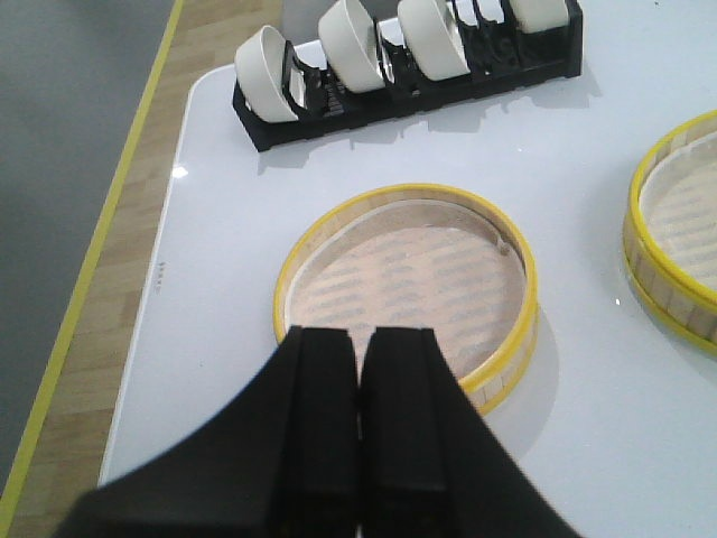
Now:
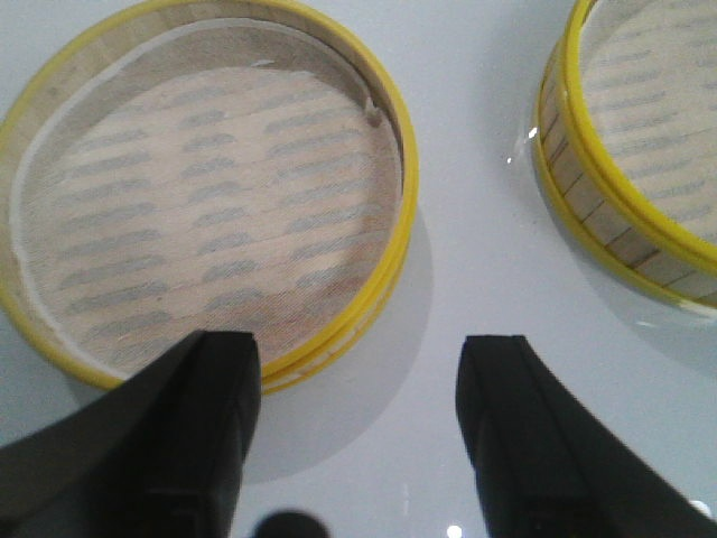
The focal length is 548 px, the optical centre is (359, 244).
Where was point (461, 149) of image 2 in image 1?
[569, 271]
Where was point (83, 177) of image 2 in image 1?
[321, 295]
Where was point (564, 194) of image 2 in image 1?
[648, 293]
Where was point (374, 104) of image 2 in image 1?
[503, 241]
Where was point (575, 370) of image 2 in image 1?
[676, 420]
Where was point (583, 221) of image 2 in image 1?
[666, 310]
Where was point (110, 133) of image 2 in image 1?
[337, 270]
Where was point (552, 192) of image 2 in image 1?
[641, 293]
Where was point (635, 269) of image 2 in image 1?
[711, 340]
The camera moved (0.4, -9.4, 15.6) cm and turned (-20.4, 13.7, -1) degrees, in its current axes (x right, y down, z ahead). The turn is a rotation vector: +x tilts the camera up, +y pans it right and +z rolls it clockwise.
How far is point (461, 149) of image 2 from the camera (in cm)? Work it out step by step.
Match in image 1: (569, 271)
Lens distortion: small
Without the rotation = (569, 271) rotated by (20.4, -13.7, 1) degrees = (435, 76)
Shift in y = 76 - 149 = -73 px
Pixels from centre = 76 - 244 = -168 px
Depth = (focal length * move down - pixels from centre * move ahead) / shift = (548 * (-9.4) - (-168) * 15.6) / (-73) = (-5151.2 - (-2620.8)) / (-73) = -2530.4 / (-73) = 34.7 cm
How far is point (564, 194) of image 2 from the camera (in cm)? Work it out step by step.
Match in image 1: (648, 293)
Lens distortion: small
Without the rotation = (648, 293) rotated by (20.4, -13.7, 1) degrees = (502, 102)
Shift in y = 102 - 194 = -92 px
Pixels from centre = 102 - 244 = -142 px
Depth = (focal length * move down - pixels from centre * move ahead) / shift = (548 * (-9.4) - (-142) * 15.6) / (-92) = (-5151.2 - (-2215.2)) / (-92) = -2936 / (-92) = 31.9 cm
